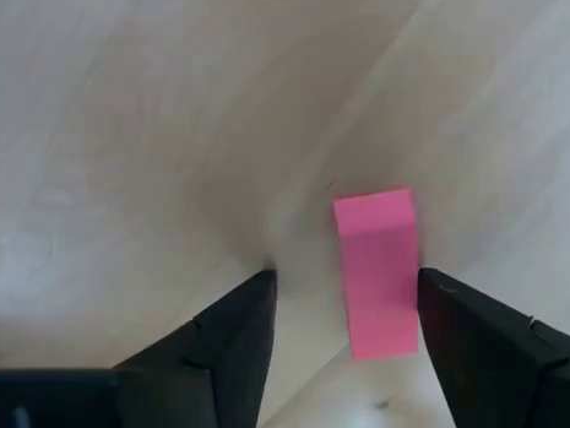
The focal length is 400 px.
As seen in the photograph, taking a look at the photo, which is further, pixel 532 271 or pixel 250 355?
pixel 532 271

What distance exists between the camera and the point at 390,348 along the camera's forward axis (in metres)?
0.11

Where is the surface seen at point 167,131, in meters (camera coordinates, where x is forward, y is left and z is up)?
(0.089, 0.026, 0.018)

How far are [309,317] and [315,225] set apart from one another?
0.096 feet

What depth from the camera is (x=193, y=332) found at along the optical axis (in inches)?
2.71

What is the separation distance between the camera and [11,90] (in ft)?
0.28

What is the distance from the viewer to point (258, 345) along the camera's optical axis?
8.7cm

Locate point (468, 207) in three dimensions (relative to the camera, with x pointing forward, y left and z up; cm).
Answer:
(10.0, -4.7, 0.2)

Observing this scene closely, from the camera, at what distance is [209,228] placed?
99 millimetres

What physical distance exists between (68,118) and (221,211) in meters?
0.04

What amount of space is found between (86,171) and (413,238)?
7.9 centimetres

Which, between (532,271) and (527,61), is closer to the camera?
(527,61)

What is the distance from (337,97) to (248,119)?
0.02 m

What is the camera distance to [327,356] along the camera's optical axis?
0.392 feet

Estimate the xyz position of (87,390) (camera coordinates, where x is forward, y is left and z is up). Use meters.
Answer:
(0.036, 0.017, -0.016)

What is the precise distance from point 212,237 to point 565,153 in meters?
0.09

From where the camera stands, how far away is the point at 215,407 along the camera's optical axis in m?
0.06

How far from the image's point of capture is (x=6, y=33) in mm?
80

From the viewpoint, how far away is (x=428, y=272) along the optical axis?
0.326 ft

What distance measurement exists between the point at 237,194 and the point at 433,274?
0.173 ft
